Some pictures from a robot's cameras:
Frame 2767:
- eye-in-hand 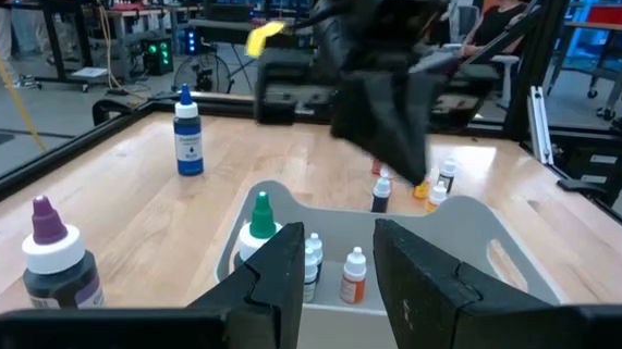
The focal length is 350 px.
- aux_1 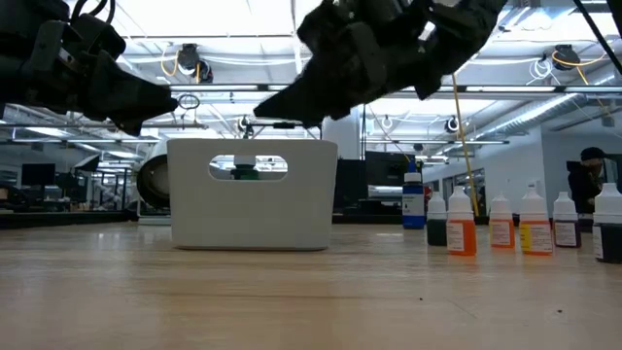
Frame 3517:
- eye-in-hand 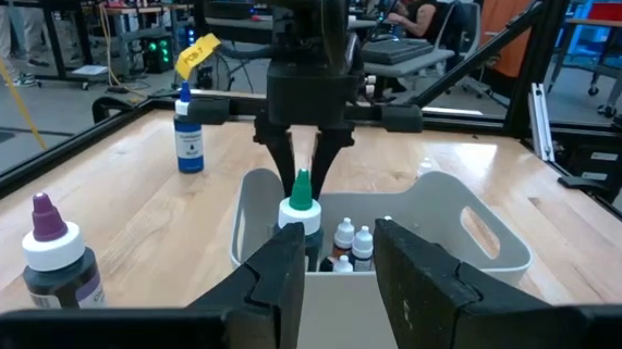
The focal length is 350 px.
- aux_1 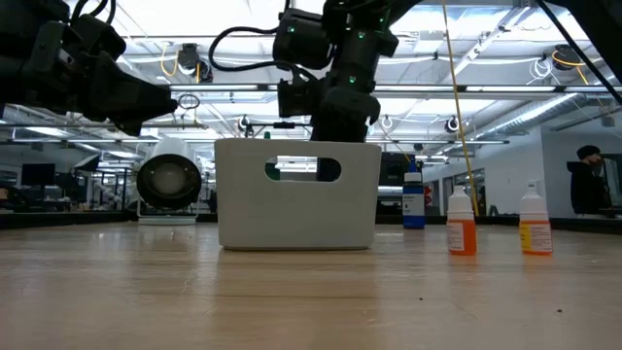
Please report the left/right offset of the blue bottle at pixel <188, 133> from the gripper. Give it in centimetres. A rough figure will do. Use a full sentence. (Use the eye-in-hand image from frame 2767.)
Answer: For the fingers to line up with the blue bottle at pixel <188, 133>, the hand should shift 15 cm to the left.
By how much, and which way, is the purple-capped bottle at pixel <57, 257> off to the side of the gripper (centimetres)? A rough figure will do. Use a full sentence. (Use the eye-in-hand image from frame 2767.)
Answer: Relative to the jaws, the side-to-side position of the purple-capped bottle at pixel <57, 257> is 14 cm to the left.
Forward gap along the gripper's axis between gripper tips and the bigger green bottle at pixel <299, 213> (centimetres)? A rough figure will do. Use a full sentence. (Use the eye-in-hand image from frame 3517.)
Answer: The axial distance from the jaws to the bigger green bottle at pixel <299, 213> is 12 cm.
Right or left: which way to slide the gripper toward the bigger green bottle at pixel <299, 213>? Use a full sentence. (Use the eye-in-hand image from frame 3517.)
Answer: For alignment with the bigger green bottle at pixel <299, 213>, the direction of travel is left.
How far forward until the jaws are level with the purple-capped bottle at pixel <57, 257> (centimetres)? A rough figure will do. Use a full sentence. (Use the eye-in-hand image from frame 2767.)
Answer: Along the tool axis, the purple-capped bottle at pixel <57, 257> sits beyond the tool tip by 6 cm.
